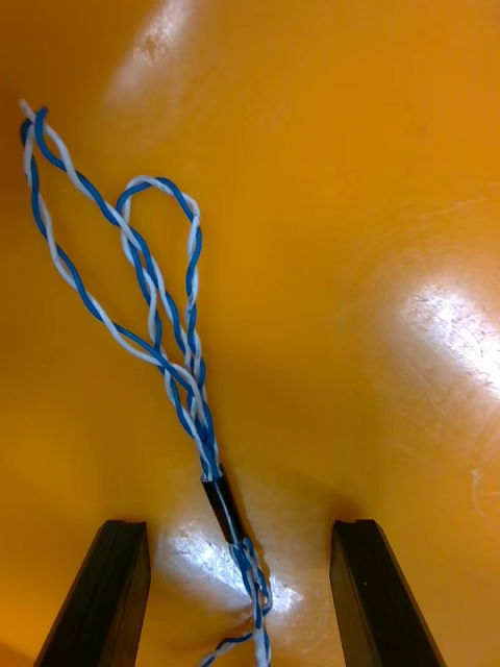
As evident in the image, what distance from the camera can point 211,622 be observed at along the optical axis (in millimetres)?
111

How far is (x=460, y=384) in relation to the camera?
0.091m

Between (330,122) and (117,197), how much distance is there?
0.042m

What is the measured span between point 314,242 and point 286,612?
0.098 metres

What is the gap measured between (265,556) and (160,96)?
106 mm

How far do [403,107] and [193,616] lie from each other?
0.130 m

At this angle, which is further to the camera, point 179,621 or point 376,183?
point 179,621

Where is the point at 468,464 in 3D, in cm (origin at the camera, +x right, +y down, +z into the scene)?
(5.4, 3.1, 9.7)

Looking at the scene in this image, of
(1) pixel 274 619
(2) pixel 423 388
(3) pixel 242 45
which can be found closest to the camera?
(3) pixel 242 45

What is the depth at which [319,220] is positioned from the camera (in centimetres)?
7.9

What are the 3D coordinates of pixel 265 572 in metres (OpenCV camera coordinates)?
(0.006, 0.062, 0.106)

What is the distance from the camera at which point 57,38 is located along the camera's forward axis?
0.069m

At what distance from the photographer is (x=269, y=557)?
10.4 cm

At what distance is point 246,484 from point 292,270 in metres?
0.051

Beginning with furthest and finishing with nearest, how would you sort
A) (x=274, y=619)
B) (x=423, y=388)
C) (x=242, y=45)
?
1. (x=274, y=619)
2. (x=423, y=388)
3. (x=242, y=45)

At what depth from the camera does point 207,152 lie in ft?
0.246

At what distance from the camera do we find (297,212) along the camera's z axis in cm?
7.9

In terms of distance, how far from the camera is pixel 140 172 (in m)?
0.076

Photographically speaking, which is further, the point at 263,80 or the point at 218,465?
the point at 218,465

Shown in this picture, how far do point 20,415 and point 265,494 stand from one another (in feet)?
0.194

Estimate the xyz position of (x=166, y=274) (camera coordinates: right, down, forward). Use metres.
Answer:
(-0.015, -0.012, 0.081)

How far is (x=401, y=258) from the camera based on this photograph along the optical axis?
0.269ft

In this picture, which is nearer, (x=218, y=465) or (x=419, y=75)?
(x=419, y=75)
